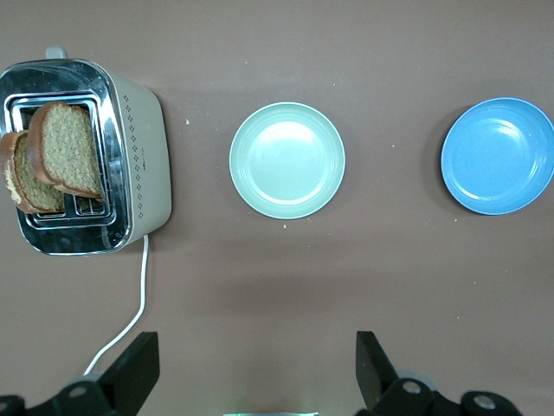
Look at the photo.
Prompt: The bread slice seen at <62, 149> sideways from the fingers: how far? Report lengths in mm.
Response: 248 mm left, approximately.

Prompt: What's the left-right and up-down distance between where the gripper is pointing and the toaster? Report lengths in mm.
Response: 194 mm left and 170 mm up, then it's aligned.

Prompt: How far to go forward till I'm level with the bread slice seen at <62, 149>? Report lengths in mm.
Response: 240 mm forward.

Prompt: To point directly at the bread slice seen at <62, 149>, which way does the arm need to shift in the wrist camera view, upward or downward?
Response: Up, toward the bread slice seen at <62, 149>.

